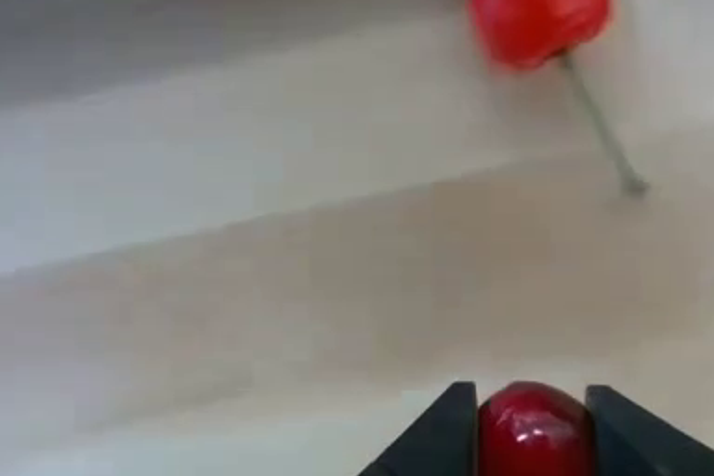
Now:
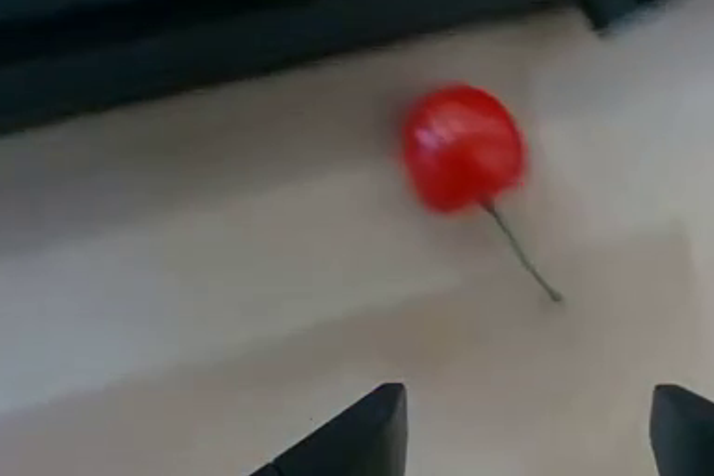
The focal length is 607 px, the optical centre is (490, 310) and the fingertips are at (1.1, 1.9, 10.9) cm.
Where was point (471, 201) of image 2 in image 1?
[543, 53]
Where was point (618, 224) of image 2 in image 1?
out of view
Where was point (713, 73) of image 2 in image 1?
out of view
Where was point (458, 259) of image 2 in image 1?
[530, 136]
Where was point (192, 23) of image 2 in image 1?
out of view
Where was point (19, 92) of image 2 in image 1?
out of view
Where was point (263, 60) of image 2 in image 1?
out of view
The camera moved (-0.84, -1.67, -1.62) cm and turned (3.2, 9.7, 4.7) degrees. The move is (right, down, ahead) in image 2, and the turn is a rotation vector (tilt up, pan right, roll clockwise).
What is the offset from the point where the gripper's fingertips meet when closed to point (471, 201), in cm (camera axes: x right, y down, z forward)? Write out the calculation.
Same point in image 1: (543, 53)
Lens distortion: small
Corrected for the turn = (543, 53) rotated by (-3.2, -9.7, -4.7) degrees = (421, 92)
Disparity in y = 92 − 201 = -109 px
Pixels from centre = 92 − 310 = -218 px
Depth = (focal length × move down − pixels from centre × move ahead) / disparity = (607 × (-1.67) − (-218) × (-1.62)) / (-109) = (-1013.69 − 353.16) / (-109) = -1366.85 / (-109) = 12.5 cm
Right of the camera = (x − centre x) × depth / focal length = (471 − 490) × 12.5 / 607 = -0.4 cm
Down from the camera = (y − centre y) × depth / focal length = (201 − 310) × 12.5 / 607 = -2.2 cm
Offset = (right, down, depth) − fingertips = (-0.4, -2.2, 12.5) − (1.1, 1.9, 10.9) = (-1.5, -4.1, 1.6) cm
Between the fingers? no
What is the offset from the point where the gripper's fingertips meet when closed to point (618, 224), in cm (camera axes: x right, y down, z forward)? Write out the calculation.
Same point in image 1: out of view, so can't triangulate
Estimated depth ≈ 14.7 cm
Right of the camera = (x − centre x) × depth / focal length = (618 − 490) × 14.7 / 607 = 3.1 cm
Down from the camera = (y − centre y) × depth / focal length = (224 − 310) × 14.7 / 607 = -2.1 cm
Offset = (right, down, depth) − fingertips = (3.1, -2.1, 14.7) − (1.1, 1.9, 10.9) = (2.0, -4.0, 3.8) cm
Between the fingers? no
